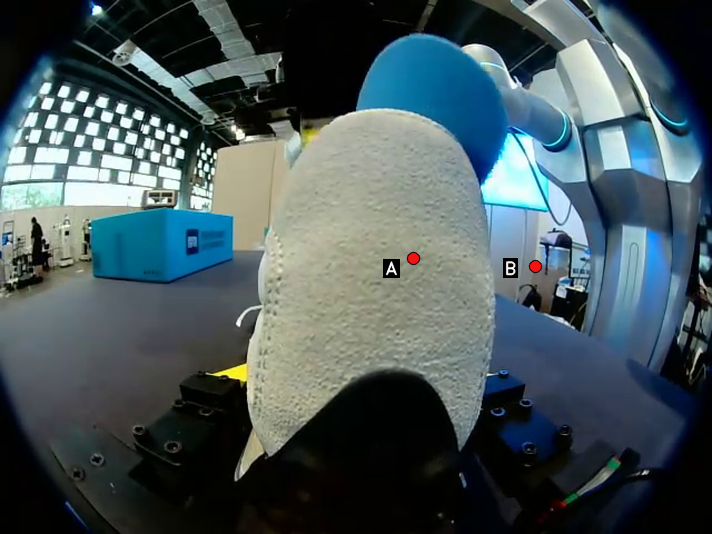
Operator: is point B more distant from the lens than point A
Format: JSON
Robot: {"answer": true}
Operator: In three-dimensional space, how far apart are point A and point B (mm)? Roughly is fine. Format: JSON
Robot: {"answer_mm": 3155}
